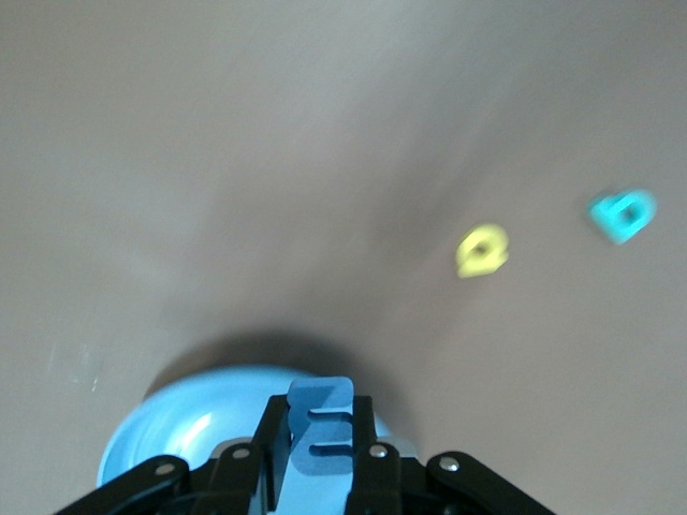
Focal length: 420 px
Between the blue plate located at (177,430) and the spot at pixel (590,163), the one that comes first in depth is the spot at pixel (590,163).
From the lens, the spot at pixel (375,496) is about 3.6 inches away.
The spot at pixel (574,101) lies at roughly 8.8 inches from the camera.
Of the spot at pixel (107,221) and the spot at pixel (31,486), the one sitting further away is the spot at pixel (31,486).
